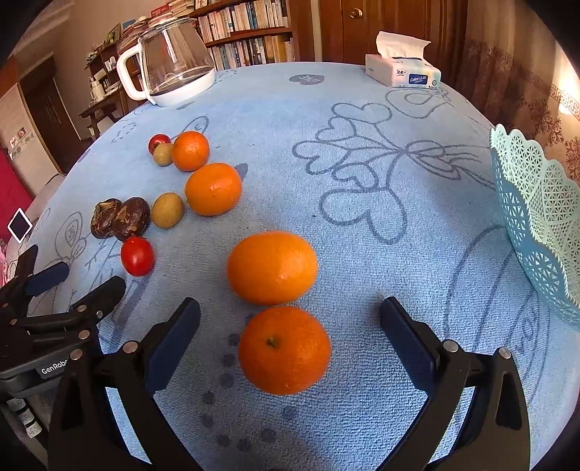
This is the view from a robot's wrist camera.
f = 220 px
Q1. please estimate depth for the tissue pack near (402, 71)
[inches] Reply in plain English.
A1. Along the camera's viewing axis, the tissue pack near (402, 71) is 10 inches out.

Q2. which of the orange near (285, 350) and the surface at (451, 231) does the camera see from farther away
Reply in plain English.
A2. Depth comparison of the orange near (285, 350) and the surface at (451, 231): the farther is the surface at (451, 231).

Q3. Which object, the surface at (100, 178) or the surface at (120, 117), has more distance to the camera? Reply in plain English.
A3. Between the surface at (120, 117) and the surface at (100, 178), the one that lies farther from the camera is the surface at (120, 117).

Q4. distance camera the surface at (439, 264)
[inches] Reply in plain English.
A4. The surface at (439, 264) is at a depth of 5 inches.

